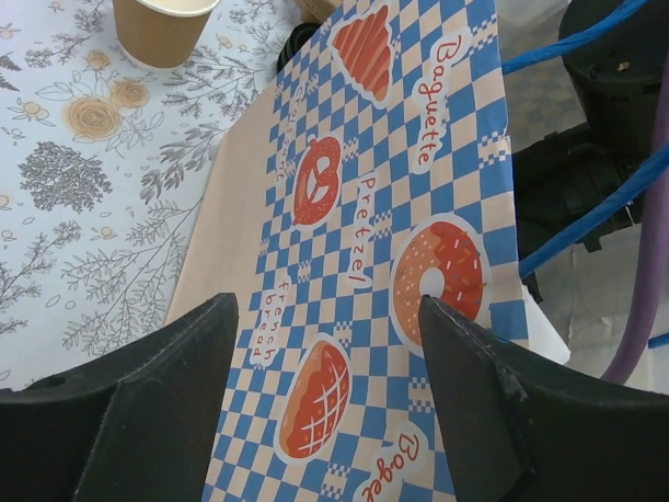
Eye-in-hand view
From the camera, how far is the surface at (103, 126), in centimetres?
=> 35.9 centimetres.
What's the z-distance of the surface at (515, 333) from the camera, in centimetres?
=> 12.6 centimetres.
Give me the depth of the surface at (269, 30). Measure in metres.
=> 0.474 metres.
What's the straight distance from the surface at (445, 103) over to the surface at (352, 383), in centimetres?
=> 11.9 centimetres.
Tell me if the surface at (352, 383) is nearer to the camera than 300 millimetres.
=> Yep.
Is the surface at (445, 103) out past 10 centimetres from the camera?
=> Yep.
